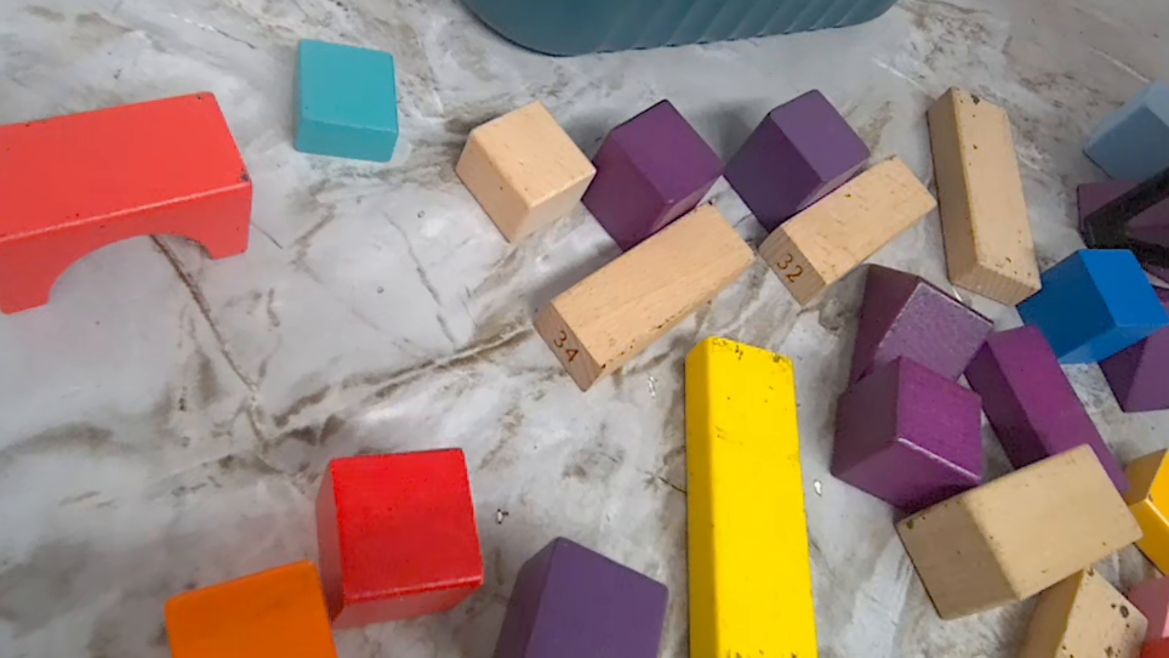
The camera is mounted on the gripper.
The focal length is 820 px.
The light blue block at pixel <342, 73> has a width of 28mm.
Seen from the camera, the light blue block at pixel <342, 73> lies at a depth of 234mm.
